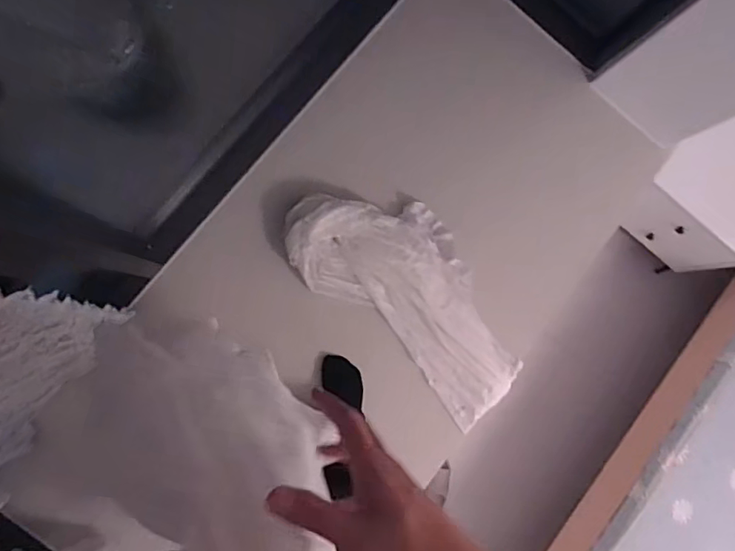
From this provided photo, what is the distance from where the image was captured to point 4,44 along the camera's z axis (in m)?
0.86

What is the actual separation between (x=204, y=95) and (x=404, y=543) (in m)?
1.05

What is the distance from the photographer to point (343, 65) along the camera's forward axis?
4.059ft

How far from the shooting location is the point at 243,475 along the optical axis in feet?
1.18

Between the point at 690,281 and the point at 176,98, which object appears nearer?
the point at 176,98

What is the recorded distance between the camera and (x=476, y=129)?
74.66 inches

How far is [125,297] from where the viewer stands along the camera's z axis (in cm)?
110.6

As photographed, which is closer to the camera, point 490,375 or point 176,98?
point 176,98

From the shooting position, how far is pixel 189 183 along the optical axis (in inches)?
44.97

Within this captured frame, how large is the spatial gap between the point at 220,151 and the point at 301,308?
0.40m

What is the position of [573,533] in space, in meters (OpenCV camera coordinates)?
(0.589, 0.737, 1.489)

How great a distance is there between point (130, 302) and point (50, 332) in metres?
0.33

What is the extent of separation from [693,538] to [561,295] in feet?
2.83

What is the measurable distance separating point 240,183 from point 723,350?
141.5 centimetres

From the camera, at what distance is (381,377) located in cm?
120.4

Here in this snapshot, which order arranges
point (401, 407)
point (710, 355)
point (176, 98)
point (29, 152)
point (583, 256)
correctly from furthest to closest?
point (583, 256), point (710, 355), point (401, 407), point (176, 98), point (29, 152)

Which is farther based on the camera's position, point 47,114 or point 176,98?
point 176,98

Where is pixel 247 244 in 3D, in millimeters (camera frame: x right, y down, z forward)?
(-274, -72, 1196)

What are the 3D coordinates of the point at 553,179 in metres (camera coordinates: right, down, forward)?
(0.659, -0.341, 1.854)

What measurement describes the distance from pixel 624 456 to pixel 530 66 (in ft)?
4.15

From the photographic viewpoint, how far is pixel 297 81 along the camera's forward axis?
1.20 metres

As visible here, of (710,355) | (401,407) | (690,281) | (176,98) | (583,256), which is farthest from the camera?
(583,256)

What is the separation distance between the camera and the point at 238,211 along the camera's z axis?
3.900ft
